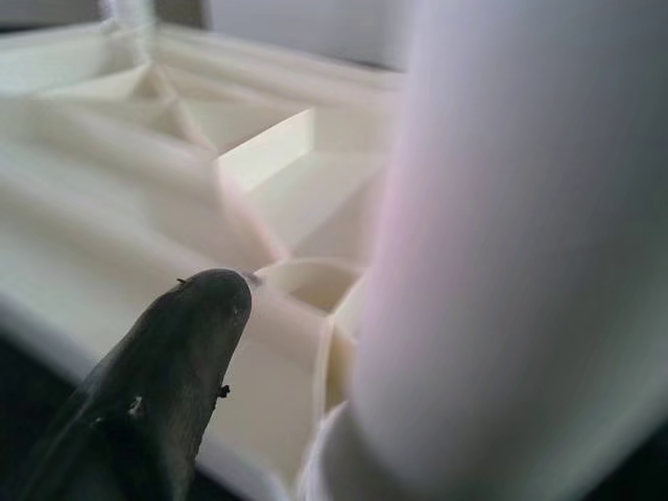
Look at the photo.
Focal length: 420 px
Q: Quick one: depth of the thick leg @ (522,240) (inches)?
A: It's 2.1 inches away.
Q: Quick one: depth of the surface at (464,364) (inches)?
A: It's 2.4 inches away.
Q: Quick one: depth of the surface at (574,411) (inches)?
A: It's 2.7 inches away.
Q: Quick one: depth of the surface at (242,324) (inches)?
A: It's 3.6 inches away.
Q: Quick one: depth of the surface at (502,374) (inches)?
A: It's 2.4 inches away.
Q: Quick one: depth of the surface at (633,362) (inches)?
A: It's 2.6 inches away.
